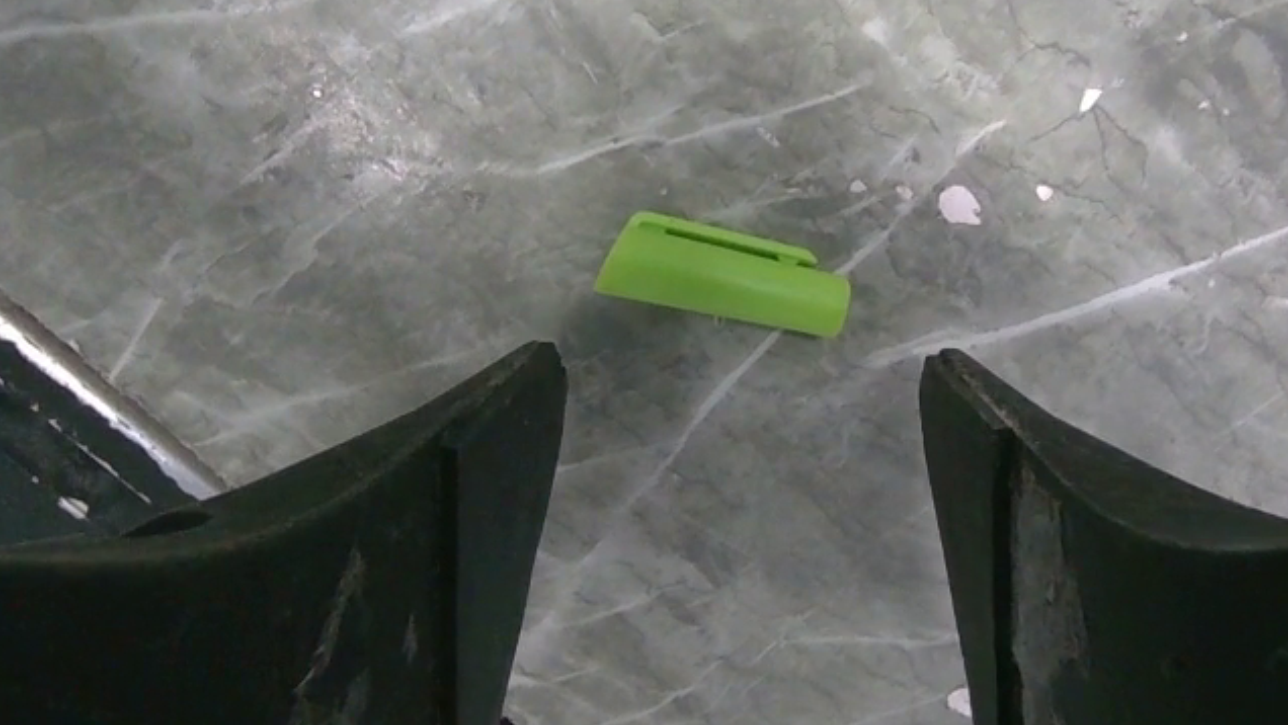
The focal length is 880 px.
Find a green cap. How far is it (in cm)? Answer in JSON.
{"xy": [719, 274], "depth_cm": 14.5}
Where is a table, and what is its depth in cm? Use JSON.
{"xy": [1216, 23], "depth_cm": 15.0}
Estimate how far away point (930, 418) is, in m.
0.138
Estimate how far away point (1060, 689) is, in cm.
7.9
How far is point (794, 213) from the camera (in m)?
0.154
